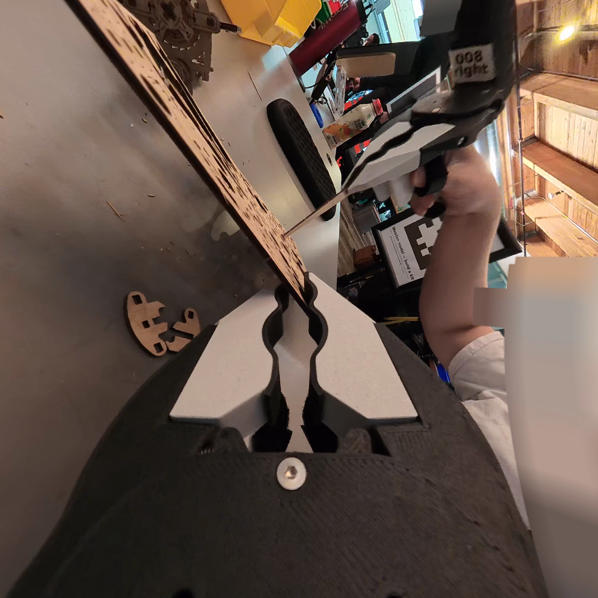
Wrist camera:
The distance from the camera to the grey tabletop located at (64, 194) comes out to 4.1 inches.
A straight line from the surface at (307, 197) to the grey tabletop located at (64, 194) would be 12.5 inches long.
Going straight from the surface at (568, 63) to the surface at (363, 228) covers 144.9 inches.
